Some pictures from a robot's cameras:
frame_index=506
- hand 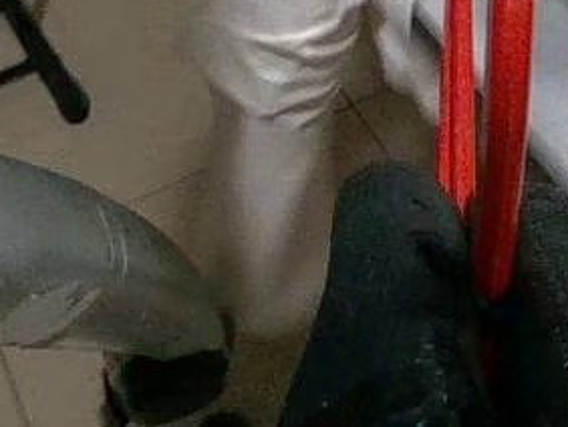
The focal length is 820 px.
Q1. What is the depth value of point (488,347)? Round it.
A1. ~7 centimeters

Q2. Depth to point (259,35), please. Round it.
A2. ~40 centimeters

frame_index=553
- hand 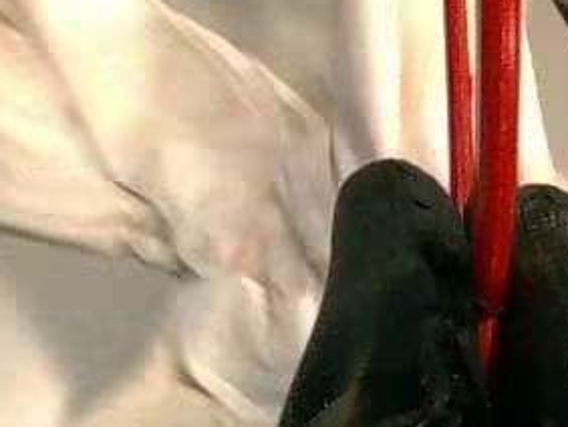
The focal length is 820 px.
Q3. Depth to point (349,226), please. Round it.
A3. ~8 centimeters

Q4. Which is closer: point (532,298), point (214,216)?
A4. point (532,298)

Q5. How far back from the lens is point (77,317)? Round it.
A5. ~26 centimeters

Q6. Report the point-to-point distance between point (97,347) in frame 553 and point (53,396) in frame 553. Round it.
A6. ~2 centimeters

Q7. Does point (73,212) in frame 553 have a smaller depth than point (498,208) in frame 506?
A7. no

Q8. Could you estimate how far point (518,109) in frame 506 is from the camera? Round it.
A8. ~7 centimeters

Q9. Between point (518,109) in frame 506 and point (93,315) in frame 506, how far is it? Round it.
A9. ~54 centimeters

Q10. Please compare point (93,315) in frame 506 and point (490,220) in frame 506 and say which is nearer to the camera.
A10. point (490,220) in frame 506

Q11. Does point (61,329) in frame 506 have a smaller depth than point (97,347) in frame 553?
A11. no

